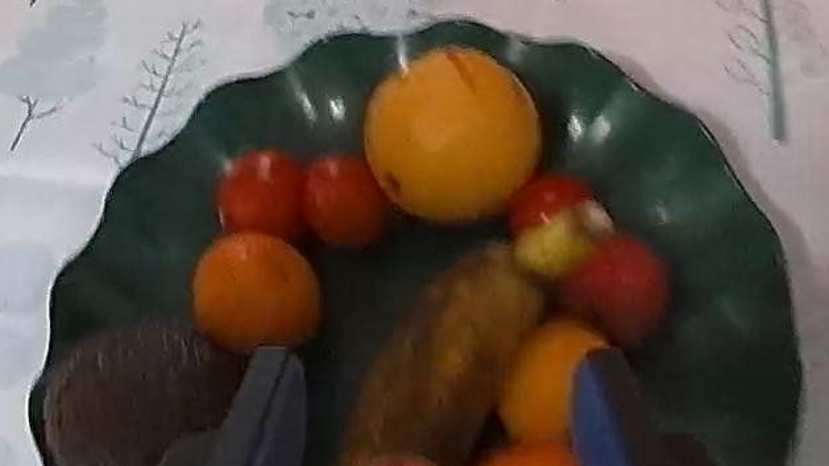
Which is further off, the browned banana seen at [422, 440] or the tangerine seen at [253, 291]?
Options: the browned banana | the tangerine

the tangerine

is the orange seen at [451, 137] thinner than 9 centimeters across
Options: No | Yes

Yes

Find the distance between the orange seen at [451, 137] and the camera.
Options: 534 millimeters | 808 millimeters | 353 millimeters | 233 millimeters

233 millimeters

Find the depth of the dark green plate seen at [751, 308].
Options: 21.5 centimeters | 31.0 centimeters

21.5 centimeters

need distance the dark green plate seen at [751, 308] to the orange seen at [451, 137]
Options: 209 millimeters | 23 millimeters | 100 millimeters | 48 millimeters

100 millimeters

